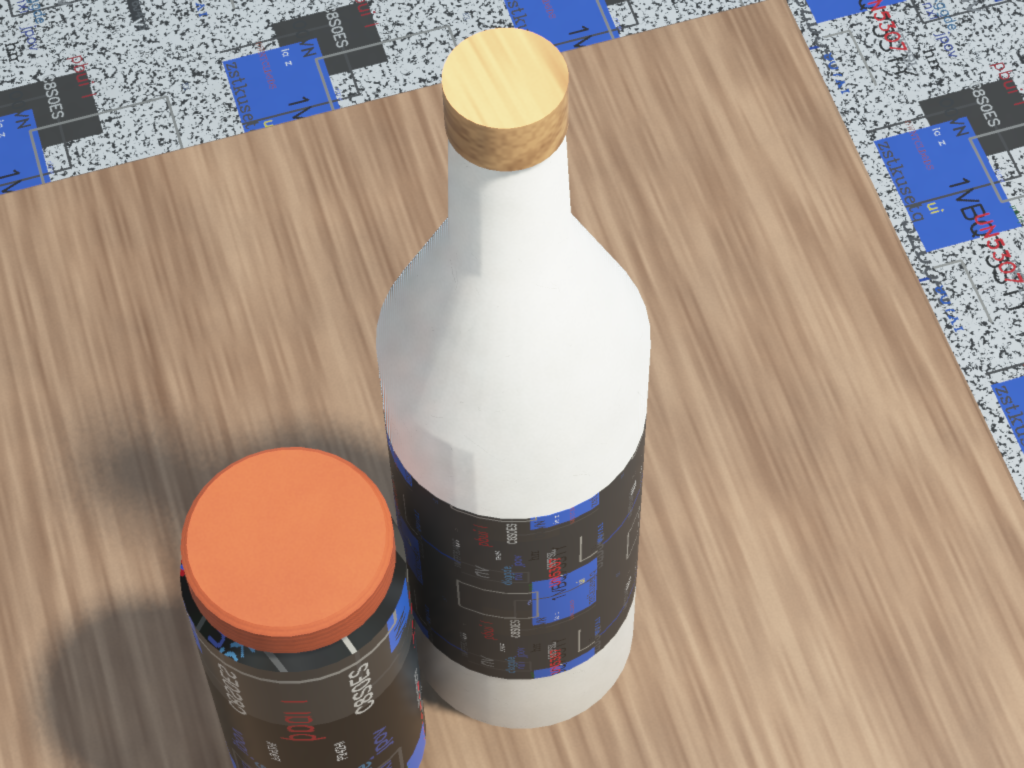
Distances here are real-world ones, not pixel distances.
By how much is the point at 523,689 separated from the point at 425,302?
0.19m

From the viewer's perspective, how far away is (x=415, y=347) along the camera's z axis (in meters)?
0.65

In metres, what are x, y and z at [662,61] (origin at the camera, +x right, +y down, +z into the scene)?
(0.059, -0.127, 0.958)

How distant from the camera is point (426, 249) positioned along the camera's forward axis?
25.53 inches

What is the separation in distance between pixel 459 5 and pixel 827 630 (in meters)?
1.19

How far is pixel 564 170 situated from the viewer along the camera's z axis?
60.0 cm

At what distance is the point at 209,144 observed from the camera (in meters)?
0.94

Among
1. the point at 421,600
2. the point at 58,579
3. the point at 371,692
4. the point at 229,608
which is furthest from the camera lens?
the point at 58,579

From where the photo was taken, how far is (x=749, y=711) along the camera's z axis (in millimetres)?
816

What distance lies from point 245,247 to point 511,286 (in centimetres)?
31.1

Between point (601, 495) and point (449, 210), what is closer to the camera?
point (449, 210)

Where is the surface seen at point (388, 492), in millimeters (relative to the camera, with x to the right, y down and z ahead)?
(-44, 38, 861)

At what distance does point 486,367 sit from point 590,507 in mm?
73

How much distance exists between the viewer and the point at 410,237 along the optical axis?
0.92m

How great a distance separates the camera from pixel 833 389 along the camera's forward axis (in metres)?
0.88

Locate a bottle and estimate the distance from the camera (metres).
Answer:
(515,408), 0.645 metres

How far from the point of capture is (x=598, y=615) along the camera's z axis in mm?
760
